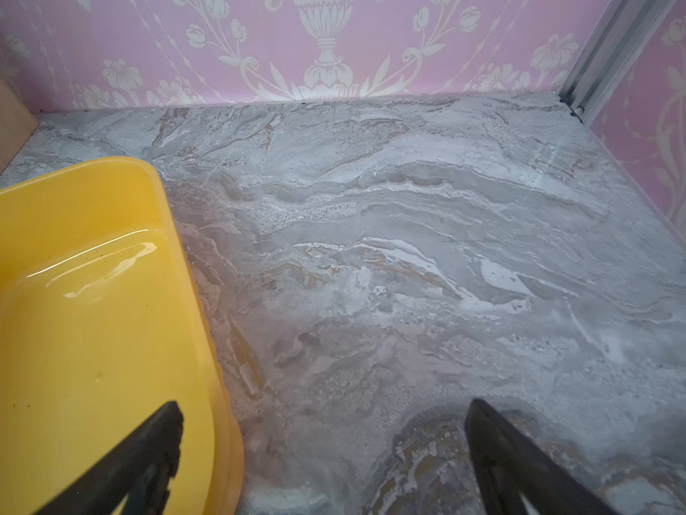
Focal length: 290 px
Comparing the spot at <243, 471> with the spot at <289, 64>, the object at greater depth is the spot at <289, 64>.
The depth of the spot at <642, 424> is 17.1 cm.
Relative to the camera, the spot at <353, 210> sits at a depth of 25.7 cm.
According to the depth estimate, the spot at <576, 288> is 21.7 cm from the camera.
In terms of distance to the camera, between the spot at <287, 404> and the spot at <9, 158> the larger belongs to the spot at <9, 158>.
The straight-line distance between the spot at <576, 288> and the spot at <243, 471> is 24.0 cm.
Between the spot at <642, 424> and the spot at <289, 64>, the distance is 43.4 cm.
